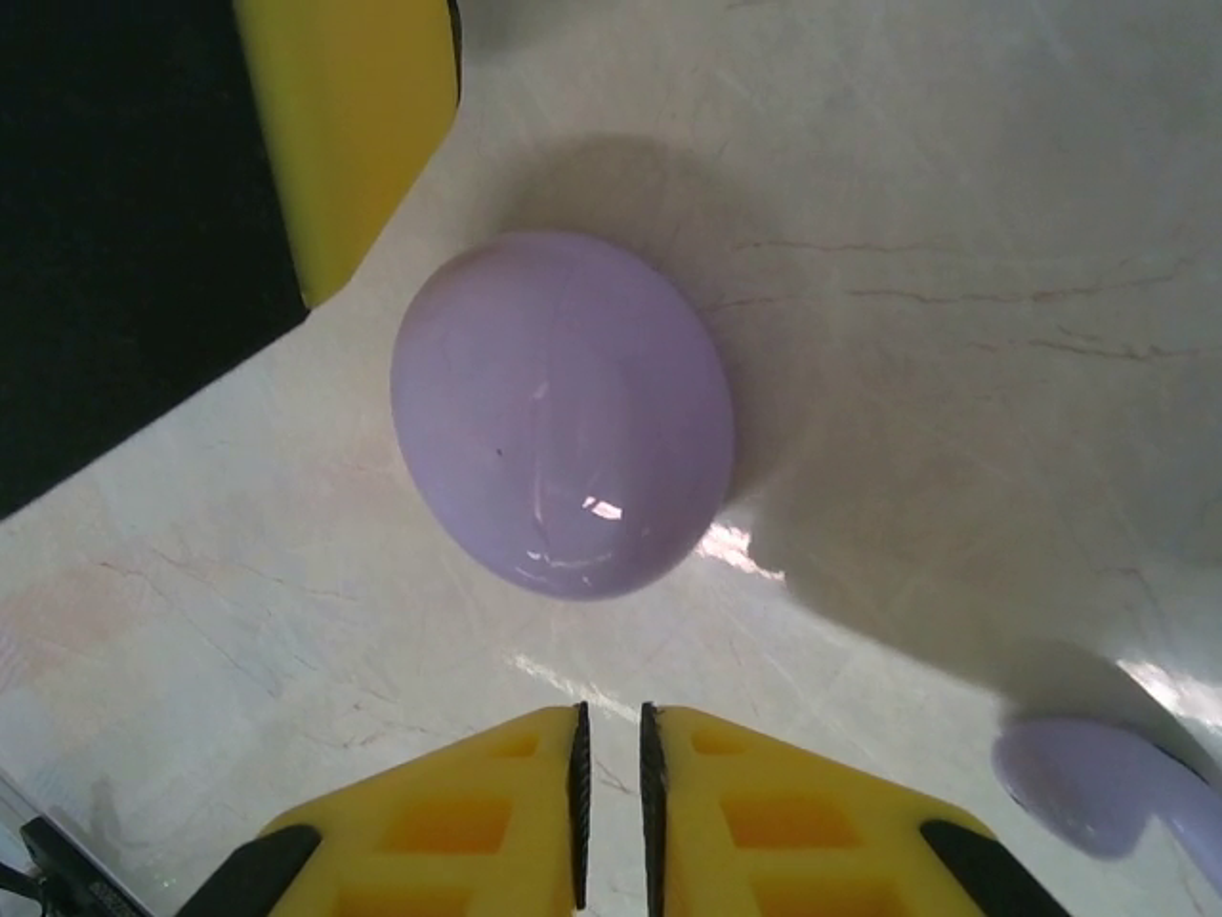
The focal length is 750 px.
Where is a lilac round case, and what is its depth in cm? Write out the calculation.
Pixel: (562, 392)
Endpoints: (481, 248), (648, 581)
Size in the image = sqrt((648 - 481)^2 + (581 - 248)^2) = 373 px
Real size: about 4.6 cm
Depth = focal length * real size / size in the image = 750 * 4.6 / 373 = 9.2 cm
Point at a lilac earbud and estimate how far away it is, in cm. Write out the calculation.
Pixel: (1093, 782)
Endpoints: (1097, 856), (1133, 734)
Size in the image = sqrt((1133 - 1097)^2 + (856 - 734)^2) = 127 px
Real size: about 1.4 cm
Depth = focal length * real size / size in the image = 750 * 1.4 / 127 = 8.3 cm
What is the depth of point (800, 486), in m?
0.097
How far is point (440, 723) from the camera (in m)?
0.163
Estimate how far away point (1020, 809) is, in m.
0.096
